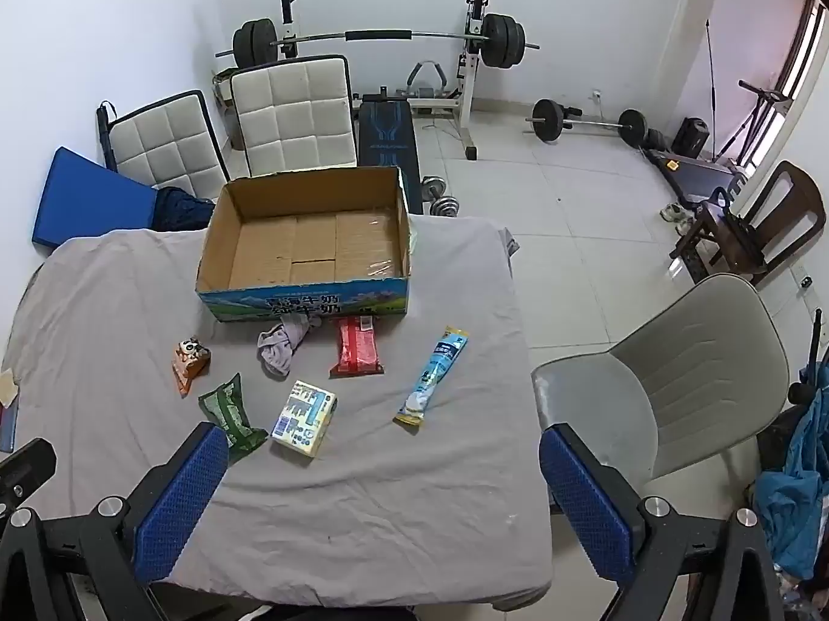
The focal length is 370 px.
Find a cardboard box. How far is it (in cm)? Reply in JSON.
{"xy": [313, 242], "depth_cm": 67.1}
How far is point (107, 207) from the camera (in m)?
0.84
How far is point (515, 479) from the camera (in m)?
0.47
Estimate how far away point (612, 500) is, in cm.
7.2
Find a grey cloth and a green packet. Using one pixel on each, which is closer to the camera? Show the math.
Grey cloth: pixel (276, 343), depth: about 53.8 cm
Green packet: pixel (222, 406), depth: about 48.0 cm
Depths: 48.0 < 53.8
Closer: green packet
